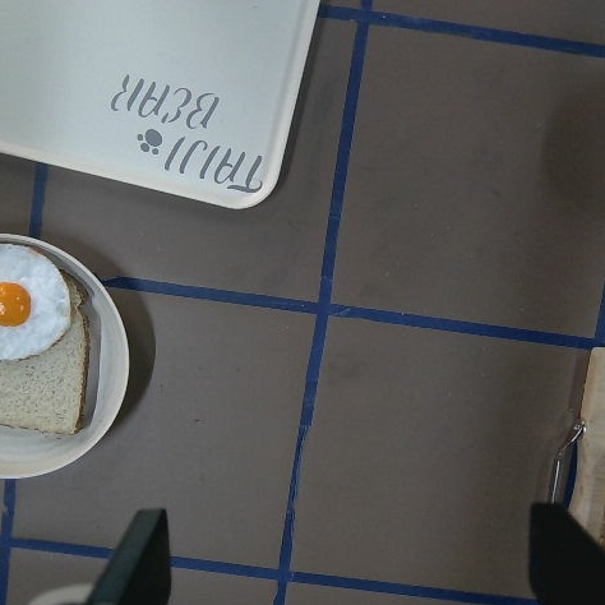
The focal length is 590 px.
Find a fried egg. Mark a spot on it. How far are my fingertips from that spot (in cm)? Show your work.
Where the fingertips would meet: at (346, 523), depth ≈ 16.0 cm
Fried egg: at (13, 308), depth ≈ 46.5 cm
Forward = object depth - fingertip depth = 46.5 - 16.0 = 30.5 cm
Right of the fingertips ≈ -24.2 cm
Down from the fingertips ≈ -5.4 cm
Distance = sqrt(forward^2 + right^2 + down^2) = sqrt(30.5^2 + (-24.2)^2 + (-5.4)^2) = 39.3 cm
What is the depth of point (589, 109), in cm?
48.8
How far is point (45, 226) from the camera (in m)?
0.491
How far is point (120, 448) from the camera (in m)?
0.511
